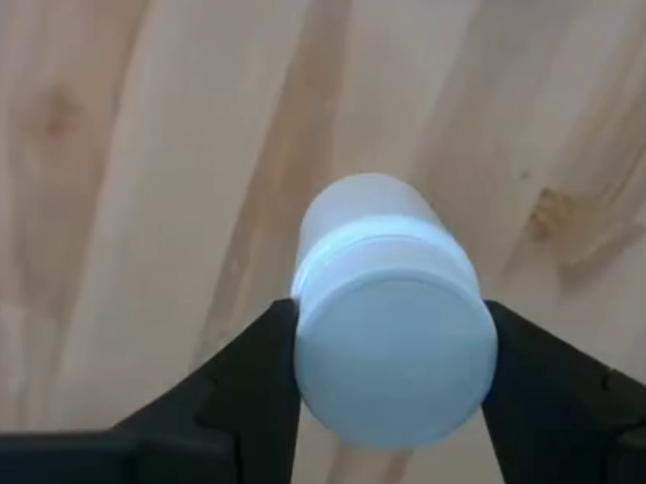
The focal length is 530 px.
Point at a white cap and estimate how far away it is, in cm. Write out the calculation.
Position in the image: (388, 326)
Edges: (299, 315), (487, 307)
Size in pixels = √((487 − 299)² + (315 − 307)²) = 188 px
Actual size ≈ 3.5 cm
Distance = focal length × actual size ÷ size in pixels = 530 × 3.5 ÷ 188 = 9.9 cm
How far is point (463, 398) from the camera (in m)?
0.102
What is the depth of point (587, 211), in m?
0.184
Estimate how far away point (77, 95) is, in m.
0.168
